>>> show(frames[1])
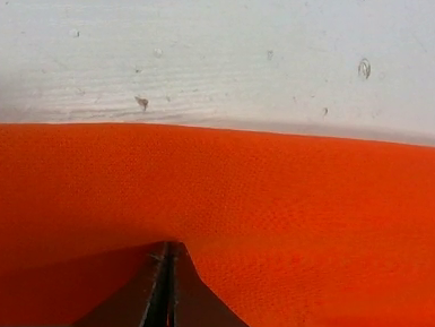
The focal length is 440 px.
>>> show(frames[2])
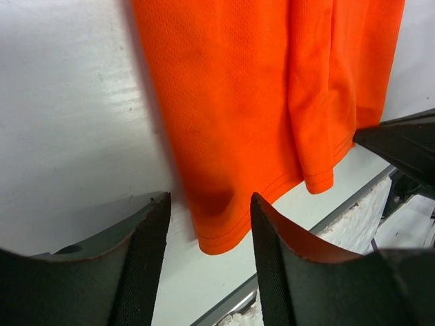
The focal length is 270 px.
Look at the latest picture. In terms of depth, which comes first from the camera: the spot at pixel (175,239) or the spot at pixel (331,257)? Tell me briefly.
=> The spot at pixel (331,257).
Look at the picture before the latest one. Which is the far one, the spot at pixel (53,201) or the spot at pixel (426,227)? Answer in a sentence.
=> That would be the spot at pixel (426,227).
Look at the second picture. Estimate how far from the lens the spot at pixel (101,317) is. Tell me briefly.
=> Around 7 centimeters.
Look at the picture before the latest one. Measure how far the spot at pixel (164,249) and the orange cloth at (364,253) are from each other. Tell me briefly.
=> roughly 9 centimeters
